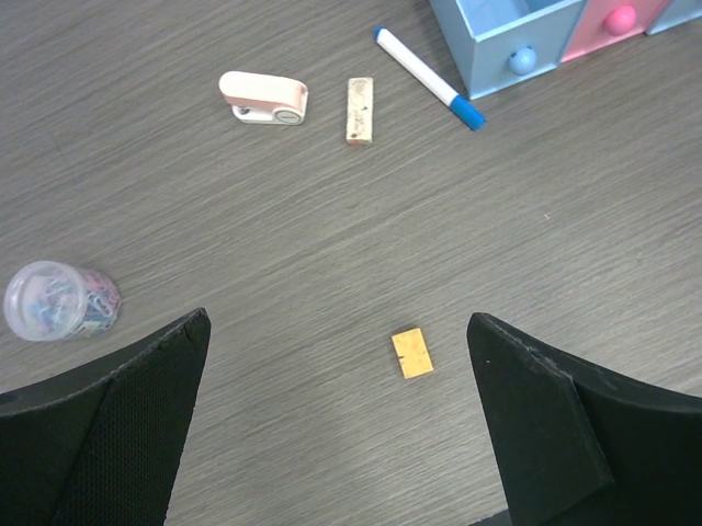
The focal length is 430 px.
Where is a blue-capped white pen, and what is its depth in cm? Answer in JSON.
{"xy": [459, 104], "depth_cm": 33.6}
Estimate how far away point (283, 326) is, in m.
0.338
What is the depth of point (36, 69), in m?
0.410
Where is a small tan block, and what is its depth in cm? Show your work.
Location: (410, 347)
Opposite edges: (405, 332), (419, 375)
Size in the image = sqrt((419 - 405)**2 + (375 - 332)**2) = 45 px
Actual size ~ 3.2 cm
Depth = focal length * actual size / size in the image = 430 * 3.2 / 45 = 30.6 cm
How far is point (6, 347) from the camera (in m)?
0.367
